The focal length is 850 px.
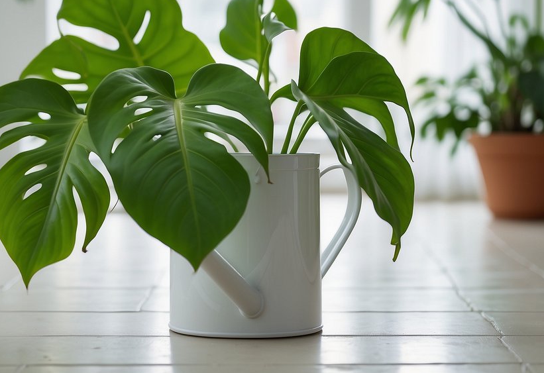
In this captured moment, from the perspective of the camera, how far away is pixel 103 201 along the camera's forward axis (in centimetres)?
122

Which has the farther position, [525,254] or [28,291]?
[525,254]

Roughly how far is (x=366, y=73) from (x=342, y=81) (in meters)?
0.04

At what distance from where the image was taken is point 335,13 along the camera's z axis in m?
4.17

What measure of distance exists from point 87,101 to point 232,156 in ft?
1.18

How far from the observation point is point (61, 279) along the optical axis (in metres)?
1.84

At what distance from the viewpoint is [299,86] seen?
4.08 ft

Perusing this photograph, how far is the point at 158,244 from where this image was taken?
7.90 feet

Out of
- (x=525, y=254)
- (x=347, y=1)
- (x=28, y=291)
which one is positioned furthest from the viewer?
(x=347, y=1)

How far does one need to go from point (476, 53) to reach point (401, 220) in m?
3.01

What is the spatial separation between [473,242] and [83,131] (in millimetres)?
1624

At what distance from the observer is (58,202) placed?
1.18m

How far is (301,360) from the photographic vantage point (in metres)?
1.16

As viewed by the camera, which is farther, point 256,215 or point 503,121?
point 503,121

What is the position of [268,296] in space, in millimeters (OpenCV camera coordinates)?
(-6, 161, 1251)

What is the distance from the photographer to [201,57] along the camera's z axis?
1.34m

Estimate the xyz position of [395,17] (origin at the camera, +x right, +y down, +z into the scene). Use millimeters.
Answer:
(464, -636, 3202)

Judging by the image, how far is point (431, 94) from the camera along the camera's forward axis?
3.34m

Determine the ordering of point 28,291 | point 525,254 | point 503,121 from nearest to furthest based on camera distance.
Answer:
1. point 28,291
2. point 525,254
3. point 503,121

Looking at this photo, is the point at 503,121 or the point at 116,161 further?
the point at 503,121

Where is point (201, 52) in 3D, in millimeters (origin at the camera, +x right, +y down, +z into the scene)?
(-111, -213, 1334)

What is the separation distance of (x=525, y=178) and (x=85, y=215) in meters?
2.28

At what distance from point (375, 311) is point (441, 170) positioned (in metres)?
2.59
